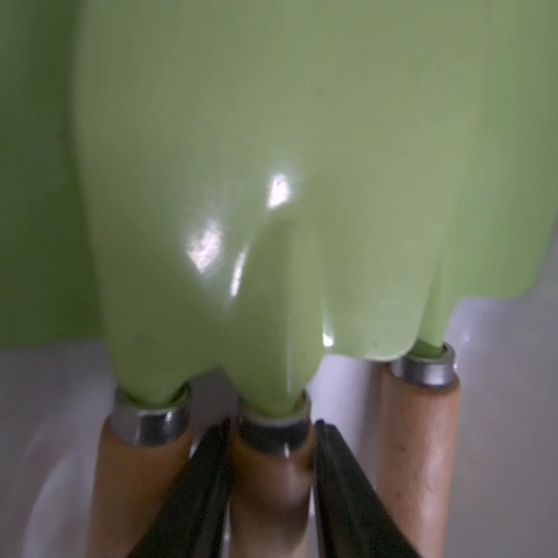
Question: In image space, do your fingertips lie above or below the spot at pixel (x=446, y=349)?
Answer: Below.

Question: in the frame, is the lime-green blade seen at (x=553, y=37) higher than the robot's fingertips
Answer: Yes.

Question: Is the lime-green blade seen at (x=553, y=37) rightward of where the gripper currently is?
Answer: Yes

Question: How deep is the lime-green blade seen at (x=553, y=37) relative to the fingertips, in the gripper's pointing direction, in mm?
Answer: About 15mm.

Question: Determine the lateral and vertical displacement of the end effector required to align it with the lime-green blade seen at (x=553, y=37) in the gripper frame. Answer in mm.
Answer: Right by 59mm, up by 99mm.

